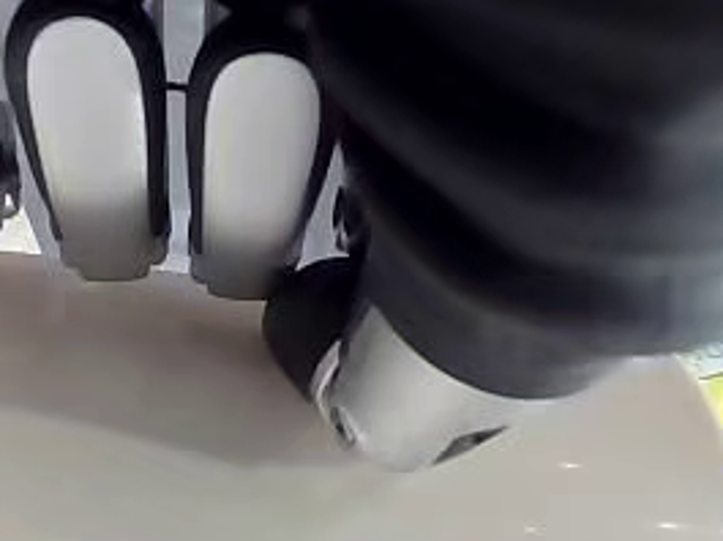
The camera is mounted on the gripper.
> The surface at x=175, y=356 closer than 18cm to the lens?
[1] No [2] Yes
[2]
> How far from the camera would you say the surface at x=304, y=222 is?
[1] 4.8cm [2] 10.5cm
[2]
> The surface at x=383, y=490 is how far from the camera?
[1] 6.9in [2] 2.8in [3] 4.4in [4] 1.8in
[3]
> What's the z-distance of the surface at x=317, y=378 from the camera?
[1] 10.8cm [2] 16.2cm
[1]
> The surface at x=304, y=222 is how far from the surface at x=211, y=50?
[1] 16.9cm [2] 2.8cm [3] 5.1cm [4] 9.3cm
[2]
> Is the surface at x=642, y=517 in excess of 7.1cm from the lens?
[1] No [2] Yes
[2]
